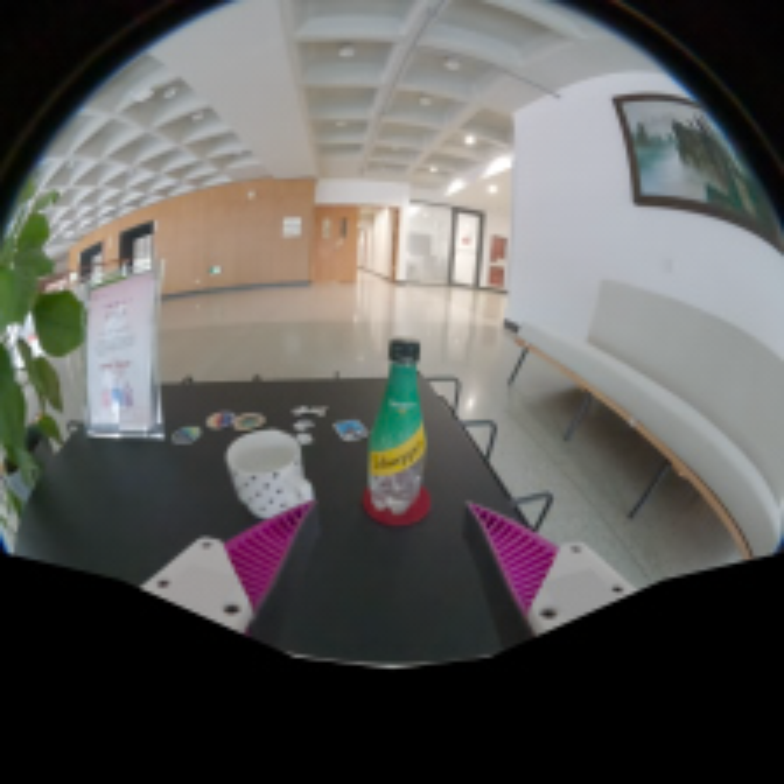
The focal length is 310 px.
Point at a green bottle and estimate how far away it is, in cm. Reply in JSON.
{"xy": [397, 446], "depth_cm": 30.6}
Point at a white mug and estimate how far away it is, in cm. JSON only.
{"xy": [274, 477], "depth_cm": 30.2}
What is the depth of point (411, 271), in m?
7.226
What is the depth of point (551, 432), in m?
1.305
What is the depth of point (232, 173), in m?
4.819
